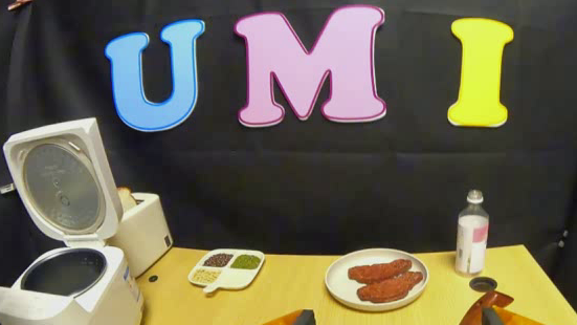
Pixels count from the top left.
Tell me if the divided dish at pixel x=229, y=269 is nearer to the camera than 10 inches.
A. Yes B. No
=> B
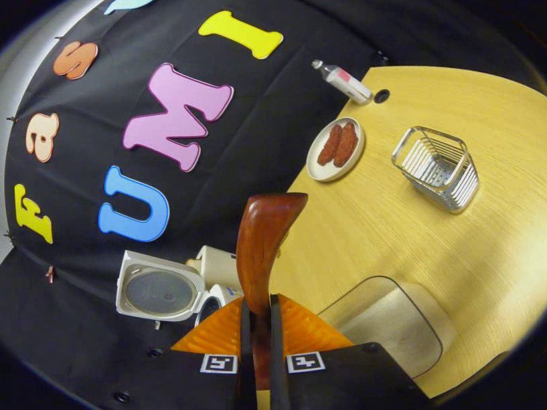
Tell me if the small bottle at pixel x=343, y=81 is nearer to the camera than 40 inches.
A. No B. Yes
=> B
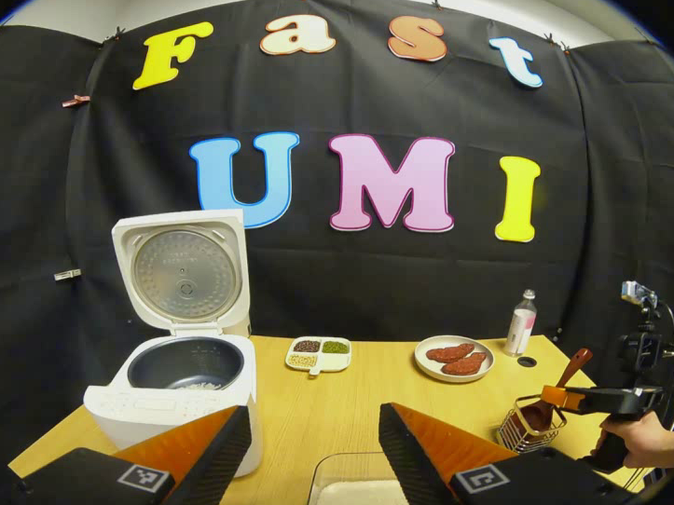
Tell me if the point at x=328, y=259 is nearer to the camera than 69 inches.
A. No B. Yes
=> B
